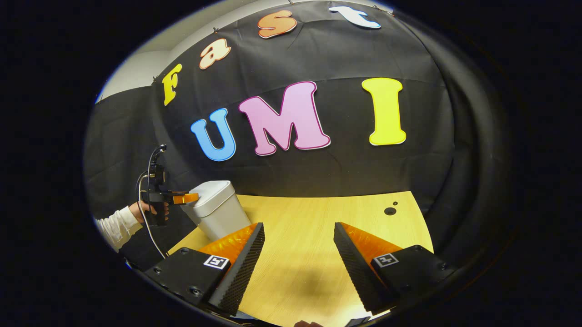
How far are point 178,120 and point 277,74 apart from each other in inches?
28.62

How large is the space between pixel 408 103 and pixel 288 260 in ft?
2.483

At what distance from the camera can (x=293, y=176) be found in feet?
2.168

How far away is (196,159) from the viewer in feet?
2.578

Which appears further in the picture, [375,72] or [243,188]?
[243,188]

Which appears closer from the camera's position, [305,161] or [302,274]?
[302,274]

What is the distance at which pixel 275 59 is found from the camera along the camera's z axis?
0.418m

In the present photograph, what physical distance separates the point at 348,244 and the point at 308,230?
18.48 inches

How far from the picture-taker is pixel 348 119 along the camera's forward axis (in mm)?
468

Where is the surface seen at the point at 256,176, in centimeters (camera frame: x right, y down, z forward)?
(-18.5, 5.5, 73.3)

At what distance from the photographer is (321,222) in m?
0.537

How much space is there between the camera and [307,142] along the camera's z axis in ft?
1.825

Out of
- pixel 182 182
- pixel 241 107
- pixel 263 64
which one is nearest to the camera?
pixel 263 64

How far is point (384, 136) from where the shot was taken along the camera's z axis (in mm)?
451

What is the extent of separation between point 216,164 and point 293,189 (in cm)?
47.9

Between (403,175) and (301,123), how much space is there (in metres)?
0.504

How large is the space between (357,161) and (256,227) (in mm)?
509

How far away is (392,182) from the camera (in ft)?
1.740

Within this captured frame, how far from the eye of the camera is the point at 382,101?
0.393 m

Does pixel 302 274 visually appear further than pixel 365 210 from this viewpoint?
No

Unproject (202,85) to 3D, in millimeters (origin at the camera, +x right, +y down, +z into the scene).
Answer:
(-472, -492, 543)

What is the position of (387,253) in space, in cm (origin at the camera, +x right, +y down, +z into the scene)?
(6.7, 6.9, 7.0)

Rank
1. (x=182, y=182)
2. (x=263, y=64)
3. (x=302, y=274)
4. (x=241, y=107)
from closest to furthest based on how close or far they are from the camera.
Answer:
(x=302, y=274) → (x=263, y=64) → (x=241, y=107) → (x=182, y=182)
